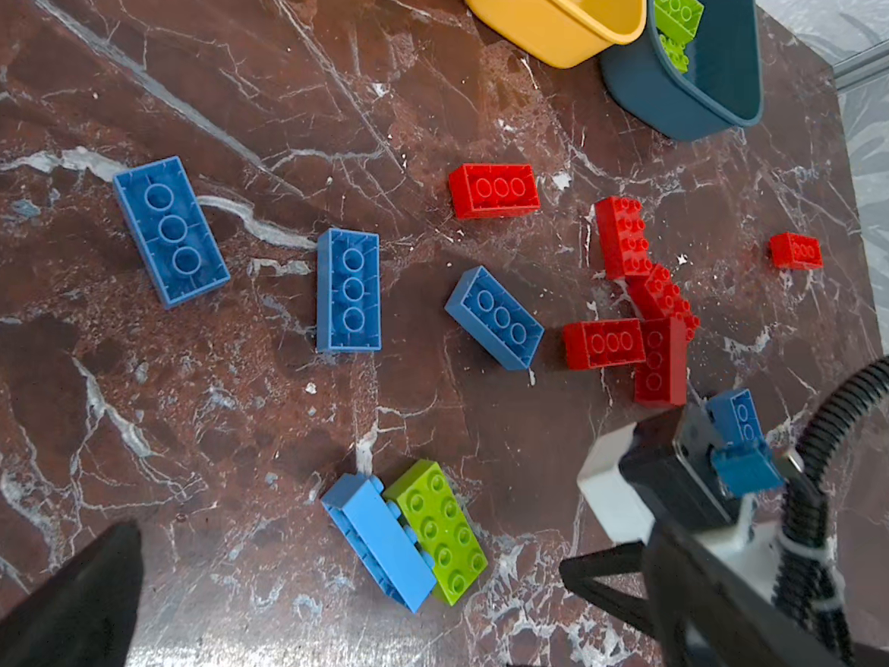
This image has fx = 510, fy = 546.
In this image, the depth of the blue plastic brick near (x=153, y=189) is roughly 25.2 centimeters.
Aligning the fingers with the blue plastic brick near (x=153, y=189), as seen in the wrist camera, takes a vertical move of 0.4 centimeters up.
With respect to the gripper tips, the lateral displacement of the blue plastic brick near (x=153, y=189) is 11.4 centimeters left.
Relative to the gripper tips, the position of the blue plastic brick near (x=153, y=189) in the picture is higher.
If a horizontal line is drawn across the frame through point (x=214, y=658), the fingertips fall above it.
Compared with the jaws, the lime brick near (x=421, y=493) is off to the right.
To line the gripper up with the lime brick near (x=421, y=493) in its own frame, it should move 1.9 centimeters right and 14.8 centimeters down.
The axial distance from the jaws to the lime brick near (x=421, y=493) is 13.9 centimeters.
